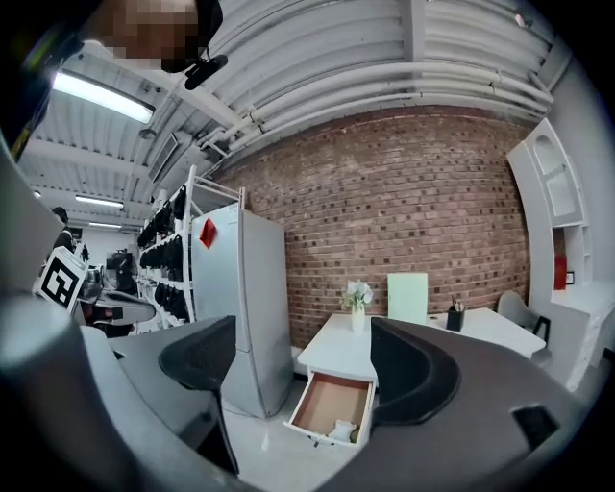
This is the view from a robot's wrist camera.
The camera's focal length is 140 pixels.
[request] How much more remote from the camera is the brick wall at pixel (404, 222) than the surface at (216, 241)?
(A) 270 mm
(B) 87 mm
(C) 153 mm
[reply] (C)
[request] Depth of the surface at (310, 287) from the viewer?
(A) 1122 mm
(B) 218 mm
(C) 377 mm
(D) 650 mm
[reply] (A)
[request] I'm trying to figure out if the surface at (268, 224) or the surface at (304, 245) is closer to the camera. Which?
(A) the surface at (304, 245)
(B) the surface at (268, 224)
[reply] (B)
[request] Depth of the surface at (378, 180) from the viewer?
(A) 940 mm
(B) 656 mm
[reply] (A)
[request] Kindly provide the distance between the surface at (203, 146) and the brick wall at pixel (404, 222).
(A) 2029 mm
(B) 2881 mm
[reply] (A)
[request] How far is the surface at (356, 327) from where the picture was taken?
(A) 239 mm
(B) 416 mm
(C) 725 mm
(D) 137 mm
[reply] (C)
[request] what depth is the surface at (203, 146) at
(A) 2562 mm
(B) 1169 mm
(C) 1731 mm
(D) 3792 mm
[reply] (B)
